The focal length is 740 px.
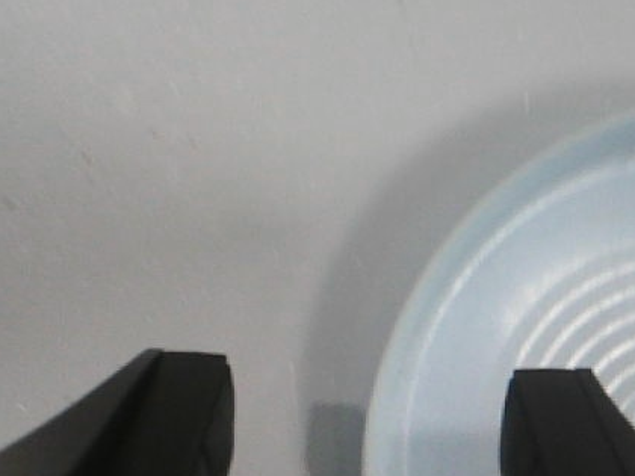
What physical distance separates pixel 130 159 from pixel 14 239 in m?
0.034

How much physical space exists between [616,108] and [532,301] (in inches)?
2.23

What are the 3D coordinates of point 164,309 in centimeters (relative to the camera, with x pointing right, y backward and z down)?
(-3.9, -19.3, 1.8)

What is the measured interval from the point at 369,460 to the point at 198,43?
4.43 inches

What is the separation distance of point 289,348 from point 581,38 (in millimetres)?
112

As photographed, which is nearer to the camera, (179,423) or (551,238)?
(179,423)

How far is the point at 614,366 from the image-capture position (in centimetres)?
20.4

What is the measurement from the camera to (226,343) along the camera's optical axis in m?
0.195

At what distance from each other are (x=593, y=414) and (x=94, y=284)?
0.133m

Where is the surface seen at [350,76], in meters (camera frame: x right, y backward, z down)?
(0.008, -0.188, -0.041)

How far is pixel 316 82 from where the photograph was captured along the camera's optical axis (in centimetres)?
18.8

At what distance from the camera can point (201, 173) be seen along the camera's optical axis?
0.189m

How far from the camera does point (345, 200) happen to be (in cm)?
19.3

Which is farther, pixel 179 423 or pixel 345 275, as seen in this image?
pixel 345 275

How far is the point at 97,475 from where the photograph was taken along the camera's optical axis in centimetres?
8.5

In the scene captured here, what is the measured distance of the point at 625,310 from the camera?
202mm

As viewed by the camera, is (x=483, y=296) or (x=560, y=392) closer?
(x=560, y=392)

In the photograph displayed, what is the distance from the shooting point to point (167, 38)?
0.184 metres

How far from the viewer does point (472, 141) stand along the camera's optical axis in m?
0.192

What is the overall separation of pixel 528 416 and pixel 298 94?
0.374 ft

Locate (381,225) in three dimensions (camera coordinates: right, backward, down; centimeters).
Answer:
(1.7, -19.4, -0.3)
